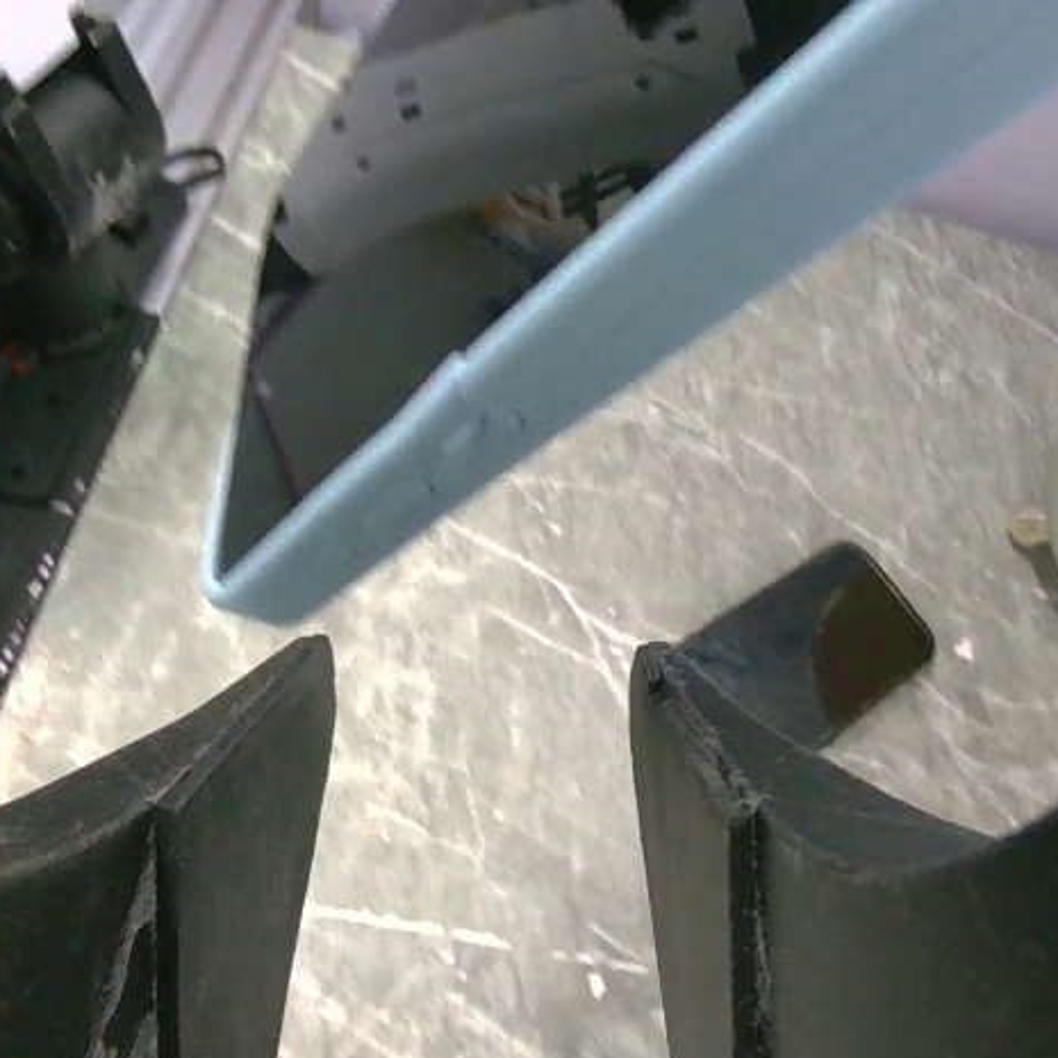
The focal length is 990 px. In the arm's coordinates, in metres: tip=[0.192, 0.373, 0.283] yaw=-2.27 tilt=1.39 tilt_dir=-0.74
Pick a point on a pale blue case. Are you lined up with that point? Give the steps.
Pale blue case: pixel (922, 69)
Where the gripper would land if it went straight down: (349, 931)
Error right in the picture: about 0.003 m
Error up in the picture: about -0.011 m (as if seen from straight overhead; perspective puts the point's pixel above the landing spot)
Picture right, in the arm's axes = (cos(yaw), sin(yaw)) = (cos(-2.27), sin(-2.27)) = (-0.644, -0.765)
Picture up, in the arm's axes = (-sin(yaw), cos(yaw)) = (0.765, -0.644)
Move = error right * picture right + error up * picture up = 0.003 * (-0.644, -0.765) + (-0.011) * (0.765, -0.644) = (-0.010, 0.005) m
New position = tip + move = (0.192, 0.373) + (-0.010, 0.005) = (0.182, 0.378) m
Distance to move = sqrt((-0.010)^2 + 0.005^2) = 0.011 m
Lined up (within 0.02 m)? 0.011 < 0.02, so yes
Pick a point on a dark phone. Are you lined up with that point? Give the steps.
Dark phone: pixel (820, 647)
Where the gripper would land if it went straight down: (349, 931)
Error right in the picture: about 0.213 m
Error up in the picture: about 0.133 m
Picture right, in the arm's axes = (cos(yaw), sin(yaw)) = (cos(-2.27), sin(-2.27)) = (-0.644, -0.765)
Picture up, in the arm's axes = (-sin(yaw), cos(yaw)) = (0.765, -0.644)
Move = error right * picture right + error up * picture up = 0.213 * (-0.644, -0.765) + 0.133 * (0.765, -0.644) = (-0.035, -0.249) m
New position = tip + move = (0.192, 0.373) + (-0.035, -0.249) = (0.157, 0.124) m
Distance to move = sqrt((-0.035)^2 + (-0.249)^2) = 0.251 m
Lined up (within 0.02 m)? 0.251 >= 0.02, so no
